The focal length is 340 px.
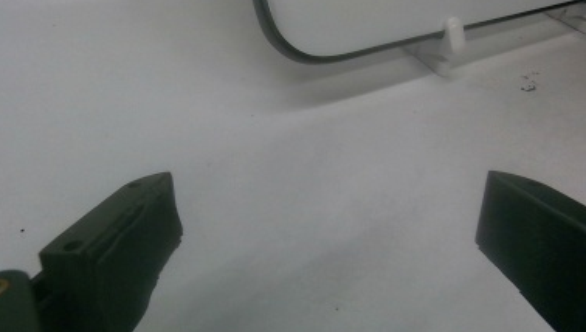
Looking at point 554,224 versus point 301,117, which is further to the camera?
point 301,117

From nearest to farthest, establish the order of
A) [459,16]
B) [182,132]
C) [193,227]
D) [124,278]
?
[124,278]
[193,227]
[182,132]
[459,16]

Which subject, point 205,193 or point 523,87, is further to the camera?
point 523,87

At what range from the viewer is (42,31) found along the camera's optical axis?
211 mm

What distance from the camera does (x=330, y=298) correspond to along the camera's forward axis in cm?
13.2

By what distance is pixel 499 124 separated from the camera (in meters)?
0.204

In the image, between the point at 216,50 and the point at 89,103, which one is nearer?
the point at 89,103

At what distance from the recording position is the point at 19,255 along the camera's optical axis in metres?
0.130

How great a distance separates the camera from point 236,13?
0.246 metres

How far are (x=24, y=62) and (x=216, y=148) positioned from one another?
5.07 inches

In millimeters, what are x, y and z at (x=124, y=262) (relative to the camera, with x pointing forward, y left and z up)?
(68, 34, -20)

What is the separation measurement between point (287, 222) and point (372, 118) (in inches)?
3.34

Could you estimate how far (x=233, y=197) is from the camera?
15.5 centimetres

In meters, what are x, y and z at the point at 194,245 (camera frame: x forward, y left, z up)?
(0.139, 0.041, -0.033)

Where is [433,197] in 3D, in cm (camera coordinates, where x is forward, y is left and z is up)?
(16.6, -6.9, -1.6)

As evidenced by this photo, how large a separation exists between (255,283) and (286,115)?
0.308 ft

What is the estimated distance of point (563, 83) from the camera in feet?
0.777

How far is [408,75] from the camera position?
0.224 metres

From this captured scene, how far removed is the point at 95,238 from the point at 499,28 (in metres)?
0.324

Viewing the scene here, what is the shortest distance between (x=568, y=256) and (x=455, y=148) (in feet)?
0.426

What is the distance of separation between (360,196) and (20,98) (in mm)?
183

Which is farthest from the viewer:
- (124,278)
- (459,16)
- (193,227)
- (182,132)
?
(459,16)

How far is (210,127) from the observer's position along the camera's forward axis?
17.8 centimetres
